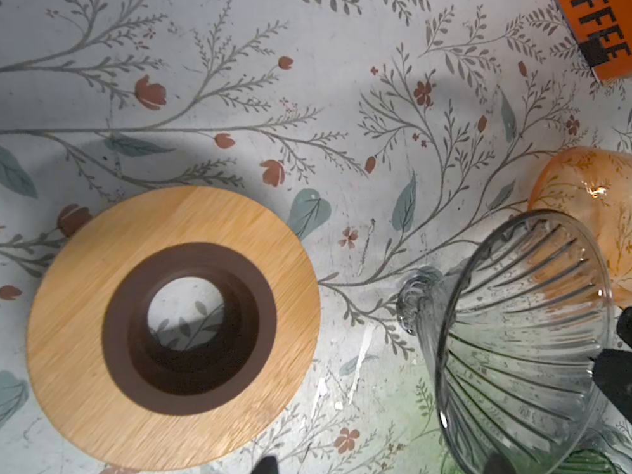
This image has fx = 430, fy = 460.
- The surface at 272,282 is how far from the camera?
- Roughly 18 centimetres.
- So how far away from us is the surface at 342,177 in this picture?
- Roughly 22 centimetres.
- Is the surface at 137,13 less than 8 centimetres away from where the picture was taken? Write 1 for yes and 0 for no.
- 0
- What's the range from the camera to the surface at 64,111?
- Roughly 17 centimetres.
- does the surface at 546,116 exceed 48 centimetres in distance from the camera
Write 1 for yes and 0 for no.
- 0
